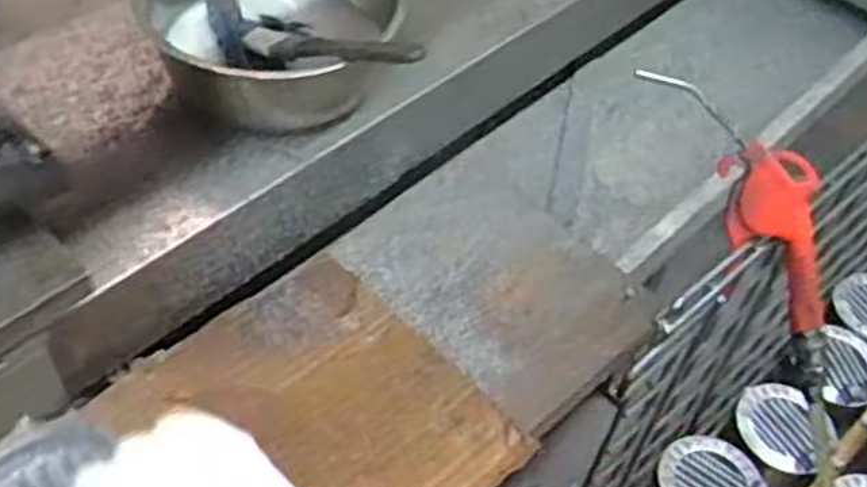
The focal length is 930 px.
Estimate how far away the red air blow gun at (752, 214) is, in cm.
63.6
